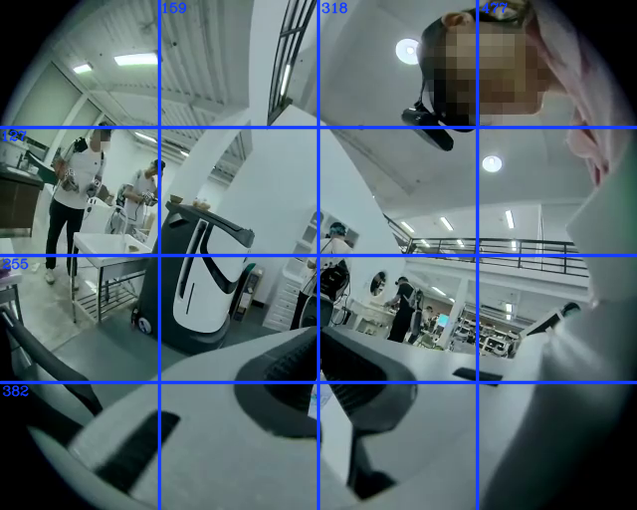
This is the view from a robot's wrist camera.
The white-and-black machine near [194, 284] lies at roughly 2.6 ft from the camera.
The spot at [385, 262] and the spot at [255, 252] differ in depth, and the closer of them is the spot at [255, 252].
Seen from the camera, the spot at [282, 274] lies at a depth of 6.4 ft.
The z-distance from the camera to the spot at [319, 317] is 4.6 ft.
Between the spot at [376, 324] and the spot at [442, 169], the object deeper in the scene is the spot at [442, 169].
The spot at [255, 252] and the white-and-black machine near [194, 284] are 4.5 ft apart.
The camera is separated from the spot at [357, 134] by 14.4 ft.
